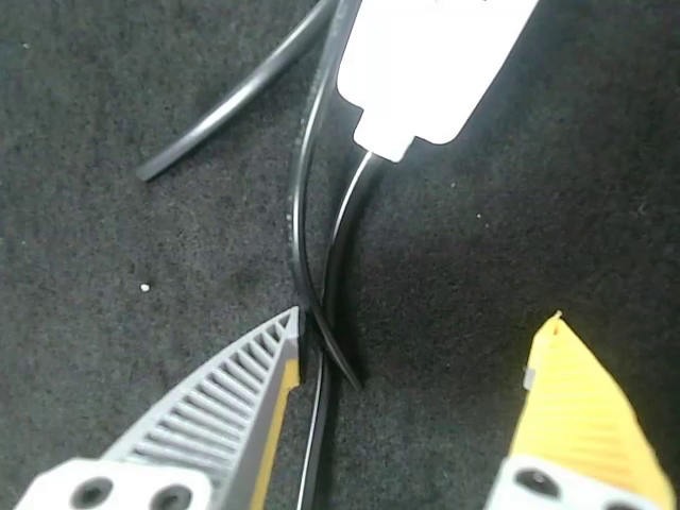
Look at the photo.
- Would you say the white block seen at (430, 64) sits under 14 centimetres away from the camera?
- Yep
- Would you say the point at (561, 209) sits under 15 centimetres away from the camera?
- Yep
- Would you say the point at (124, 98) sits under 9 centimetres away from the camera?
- Nope
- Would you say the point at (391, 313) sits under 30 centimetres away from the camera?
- Yep
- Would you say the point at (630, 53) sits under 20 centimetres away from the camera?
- Yep
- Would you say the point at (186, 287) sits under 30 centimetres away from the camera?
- Yep
